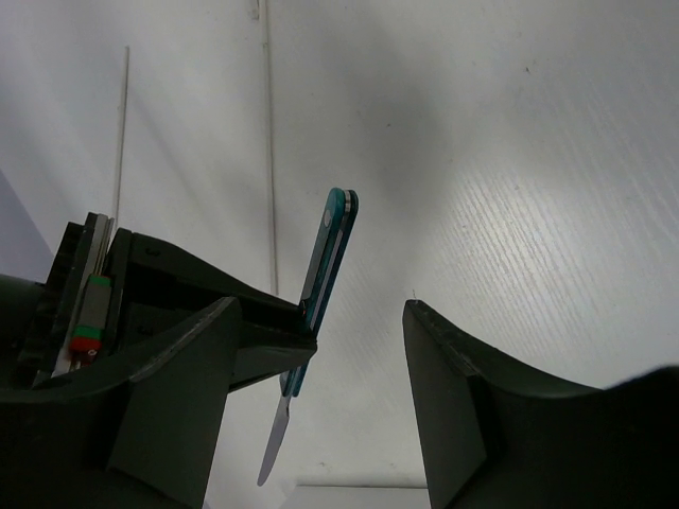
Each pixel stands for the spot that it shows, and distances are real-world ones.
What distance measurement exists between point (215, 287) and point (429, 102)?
0.14 m

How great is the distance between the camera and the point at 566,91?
18.0cm

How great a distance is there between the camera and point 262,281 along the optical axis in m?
0.34

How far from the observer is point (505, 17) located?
181mm

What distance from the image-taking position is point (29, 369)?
0.12 meters

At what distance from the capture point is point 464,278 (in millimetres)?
240

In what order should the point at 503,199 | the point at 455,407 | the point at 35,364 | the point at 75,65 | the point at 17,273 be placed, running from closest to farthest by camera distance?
the point at 455,407, the point at 35,364, the point at 503,199, the point at 75,65, the point at 17,273

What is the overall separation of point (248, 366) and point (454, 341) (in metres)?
0.10

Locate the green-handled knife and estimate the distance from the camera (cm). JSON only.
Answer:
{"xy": [331, 253], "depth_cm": 15.2}

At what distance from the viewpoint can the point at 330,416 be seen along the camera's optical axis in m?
0.35

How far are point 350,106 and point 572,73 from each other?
4.40 inches

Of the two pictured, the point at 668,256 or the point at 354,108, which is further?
the point at 354,108

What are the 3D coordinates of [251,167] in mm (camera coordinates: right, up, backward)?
(-59, 67, -296)

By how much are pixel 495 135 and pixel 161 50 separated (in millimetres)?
246

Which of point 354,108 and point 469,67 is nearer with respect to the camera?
point 469,67

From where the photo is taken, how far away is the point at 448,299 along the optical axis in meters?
0.25

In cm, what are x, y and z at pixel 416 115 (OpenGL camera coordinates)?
(4.3, 7.7, -21.9)

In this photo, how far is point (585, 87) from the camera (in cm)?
17.5
